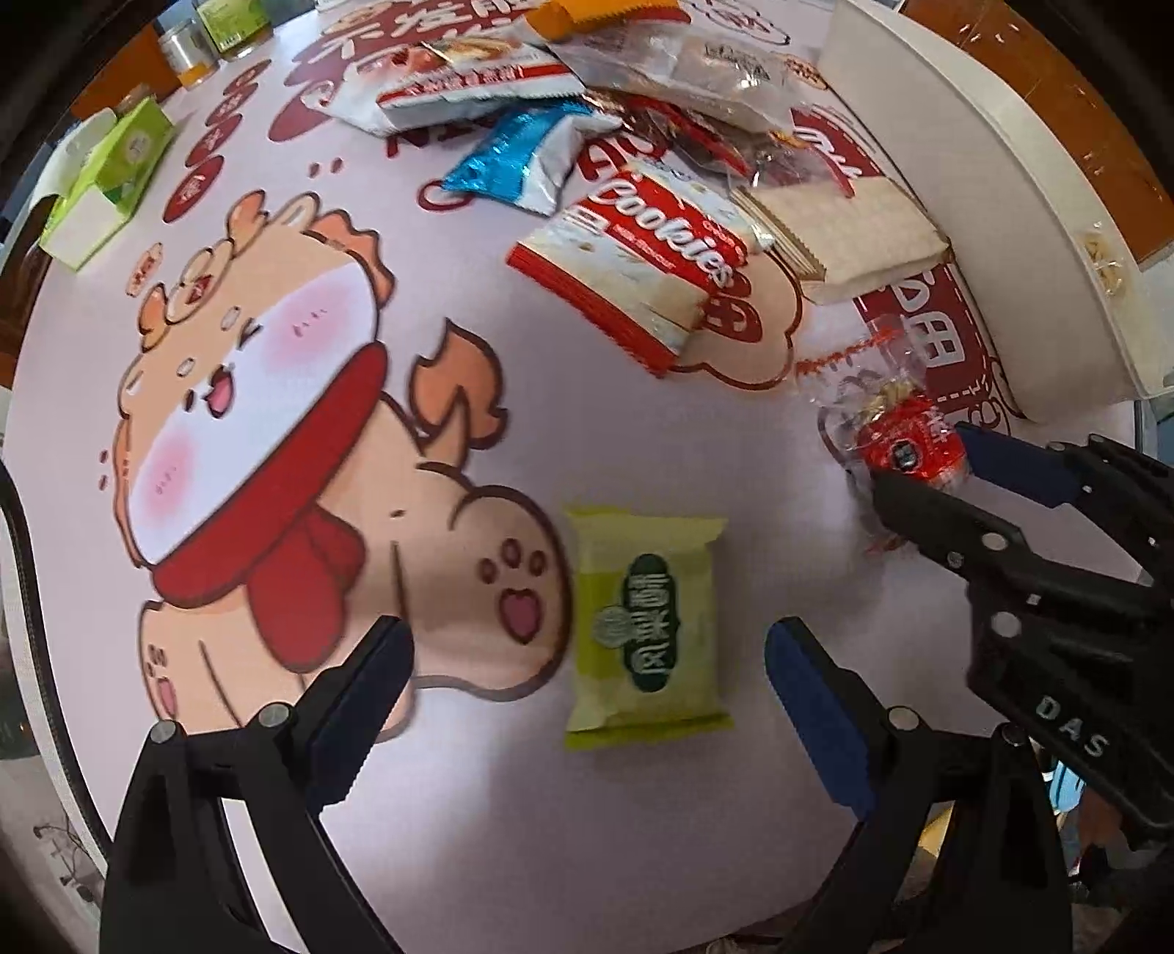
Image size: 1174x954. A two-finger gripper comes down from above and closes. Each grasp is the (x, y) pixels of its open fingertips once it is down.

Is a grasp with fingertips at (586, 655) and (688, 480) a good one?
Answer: No

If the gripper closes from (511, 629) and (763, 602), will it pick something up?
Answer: Yes

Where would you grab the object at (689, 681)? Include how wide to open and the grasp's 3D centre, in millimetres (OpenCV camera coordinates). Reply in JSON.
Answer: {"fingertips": [[540, 631], [740, 613]], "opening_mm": 62, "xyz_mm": [18, 37, 129]}

